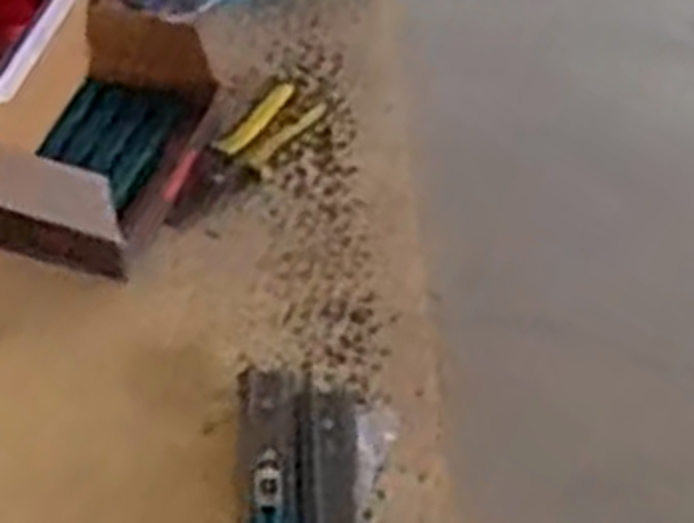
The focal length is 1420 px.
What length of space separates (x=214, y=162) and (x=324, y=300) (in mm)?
152

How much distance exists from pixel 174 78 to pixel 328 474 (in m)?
0.347

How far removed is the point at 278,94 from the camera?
44.52 inches

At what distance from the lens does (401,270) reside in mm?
1013

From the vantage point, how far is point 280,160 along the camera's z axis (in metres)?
1.082

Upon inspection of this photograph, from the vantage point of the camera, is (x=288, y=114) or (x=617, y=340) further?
(x=617, y=340)

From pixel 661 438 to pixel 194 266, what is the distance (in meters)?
1.344

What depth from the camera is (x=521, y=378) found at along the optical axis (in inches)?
83.91

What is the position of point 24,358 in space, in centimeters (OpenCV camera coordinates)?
(-21.4, 6.4, 93.9)

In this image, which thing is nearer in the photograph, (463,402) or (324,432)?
(324,432)

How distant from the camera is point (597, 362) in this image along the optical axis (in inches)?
86.28

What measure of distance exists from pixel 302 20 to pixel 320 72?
2.53 inches

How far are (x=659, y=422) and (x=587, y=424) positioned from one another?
0.123 meters

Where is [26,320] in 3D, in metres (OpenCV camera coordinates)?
(-0.217, 0.040, 0.958)

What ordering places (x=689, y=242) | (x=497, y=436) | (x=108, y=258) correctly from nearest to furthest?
(x=108, y=258) → (x=497, y=436) → (x=689, y=242)

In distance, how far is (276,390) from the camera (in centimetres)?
93.4

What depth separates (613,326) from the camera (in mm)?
2227

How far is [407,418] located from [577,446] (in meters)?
1.239

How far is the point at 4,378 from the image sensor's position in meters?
0.927

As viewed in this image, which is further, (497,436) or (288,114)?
(497,436)

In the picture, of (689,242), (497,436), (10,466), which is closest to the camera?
(10,466)

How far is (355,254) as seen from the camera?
1025 millimetres

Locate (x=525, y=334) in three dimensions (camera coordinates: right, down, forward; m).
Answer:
(0.265, 0.107, 2.158)
